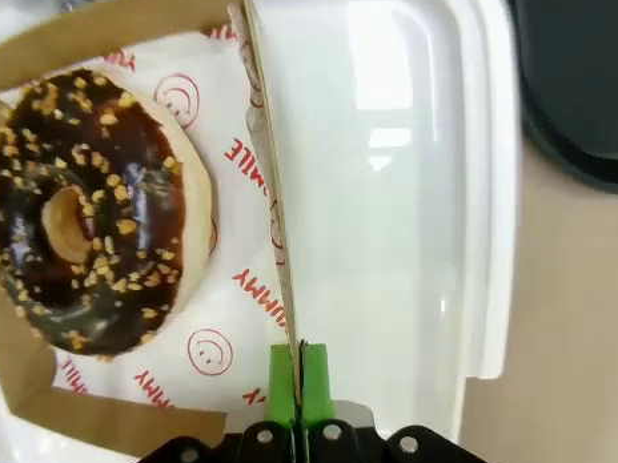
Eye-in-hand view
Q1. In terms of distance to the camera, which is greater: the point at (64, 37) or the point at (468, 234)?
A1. The point at (468, 234).

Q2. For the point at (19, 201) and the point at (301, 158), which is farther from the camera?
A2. The point at (301, 158).

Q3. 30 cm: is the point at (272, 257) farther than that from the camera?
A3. No.

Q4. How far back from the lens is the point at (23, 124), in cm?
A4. 12.6 cm.

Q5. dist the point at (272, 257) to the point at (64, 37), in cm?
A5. 9.5 cm.

